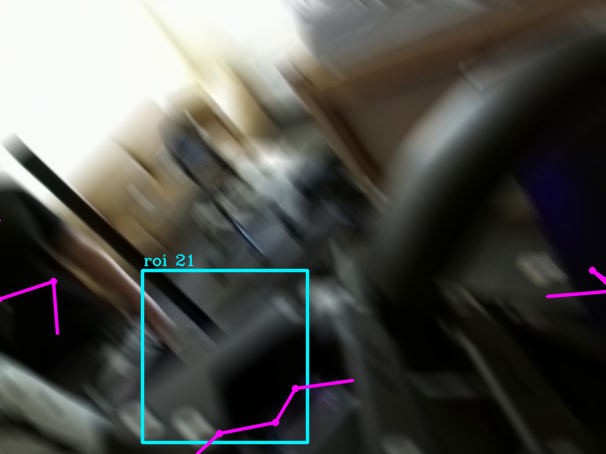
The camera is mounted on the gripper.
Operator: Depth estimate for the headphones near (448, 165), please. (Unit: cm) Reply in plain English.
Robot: The camera sees the headphones near (448, 165) at a depth of 11.7cm.
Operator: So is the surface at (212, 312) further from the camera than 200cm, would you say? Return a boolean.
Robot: true
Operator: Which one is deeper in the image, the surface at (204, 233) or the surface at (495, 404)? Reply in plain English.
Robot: Seen from the camera, of the surface at (495, 404) and the surface at (204, 233) the further one is the surface at (204, 233).
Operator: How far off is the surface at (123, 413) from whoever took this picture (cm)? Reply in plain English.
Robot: Relative to the camera, the surface at (123, 413) sits at a depth of 8.4cm.
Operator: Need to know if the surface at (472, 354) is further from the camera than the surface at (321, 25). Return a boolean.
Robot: false
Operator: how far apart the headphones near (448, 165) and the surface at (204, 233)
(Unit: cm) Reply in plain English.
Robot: The 3D distance between the headphones near (448, 165) and the surface at (204, 233) comes to 410.9cm.
